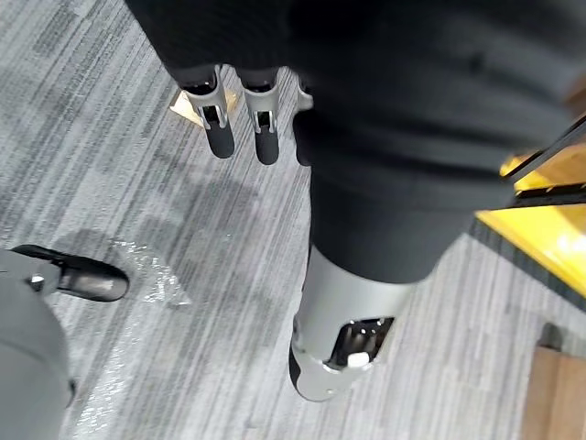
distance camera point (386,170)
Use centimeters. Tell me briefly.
Close to 6.3 cm.
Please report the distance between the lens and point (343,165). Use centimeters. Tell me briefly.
Approximately 6.6 cm.
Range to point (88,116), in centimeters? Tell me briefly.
Estimated at 58.1 cm.
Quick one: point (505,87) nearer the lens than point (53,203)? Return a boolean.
true
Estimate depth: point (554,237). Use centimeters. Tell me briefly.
Roughly 80.7 cm from the viewpoint.
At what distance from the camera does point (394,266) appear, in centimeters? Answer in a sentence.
Point (394,266) sits about 8.0 cm away.
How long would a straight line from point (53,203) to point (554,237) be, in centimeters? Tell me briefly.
About 126.5 cm apart.
